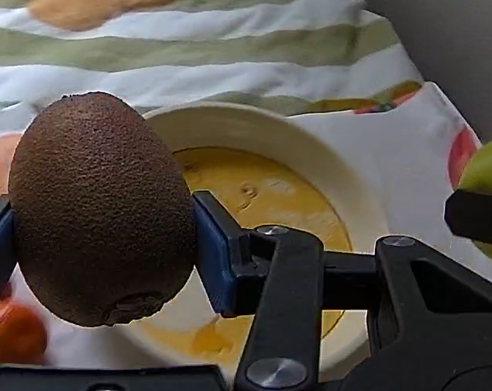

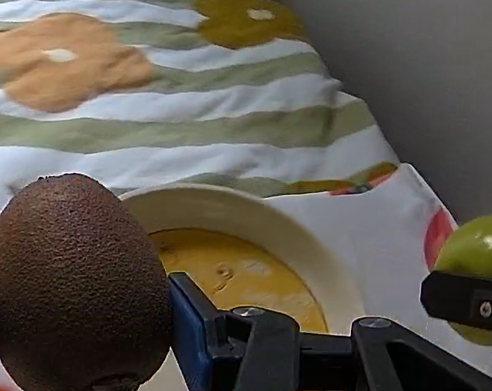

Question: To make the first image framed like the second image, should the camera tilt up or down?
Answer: Up.

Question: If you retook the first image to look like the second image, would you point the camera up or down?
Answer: Up.

